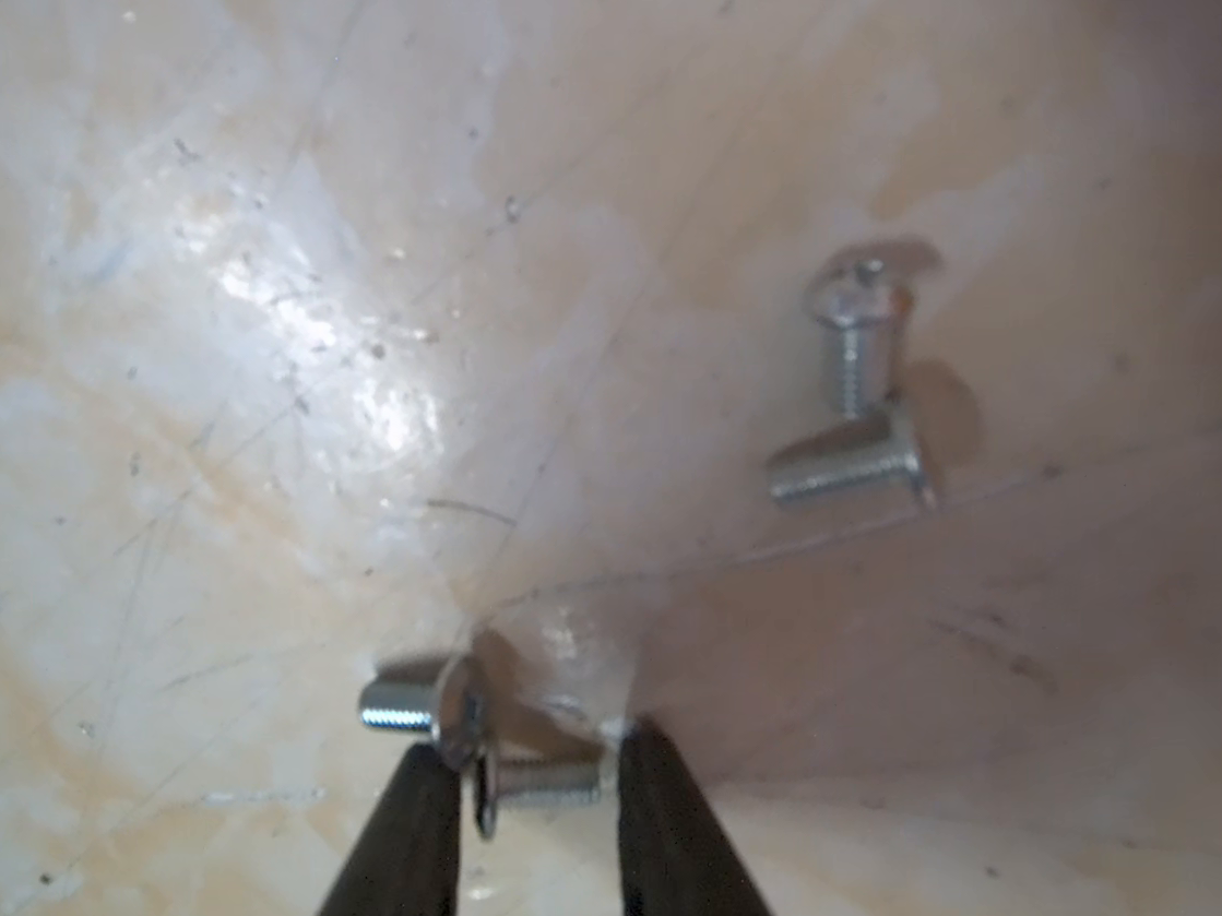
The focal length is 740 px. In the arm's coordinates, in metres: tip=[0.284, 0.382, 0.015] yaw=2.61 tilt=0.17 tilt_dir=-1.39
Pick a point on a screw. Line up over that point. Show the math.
Screw: at (861, 301)
Spot straight below the gripper: (532, 785)
Offset right in the image ≈ 0.031 m
Offset up in the image ≈ 0.064 m
Image right, in the arm's axes = (cos(yaw), sin(yaw)) = (cos(2.61), sin(2.61)) = (-0.862, 0.507)
Image up, in the arm's axes = (-sin(yaw), cos(yaw)) = (-0.507, -0.862)
Move = offset right * image right + offset up * image up = 0.031 * (-0.862, 0.507) + 0.064 * (-0.507, -0.862) = (-0.059, -0.039) m
Goal = tip + move = (0.284, 0.382) + (-0.059, -0.039) = (0.225, 0.343) m
Distance to move = sqrt((-0.059)^2 + (-0.039)^2) = 0.071 m
Lined up before the move (within 0.02 m)? 0.071 >= 0.02, so no
